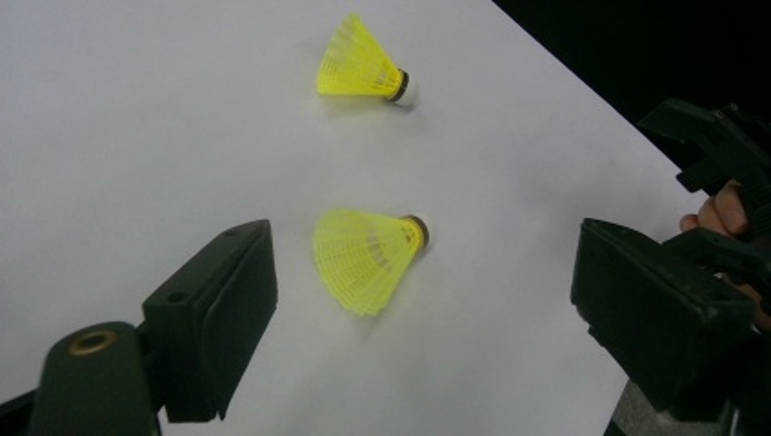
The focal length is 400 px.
The real width of the yellow shuttlecock at (368, 244) is roughly 6 centimeters.
The scene depth at the yellow shuttlecock at (368, 244) is 24 centimeters.
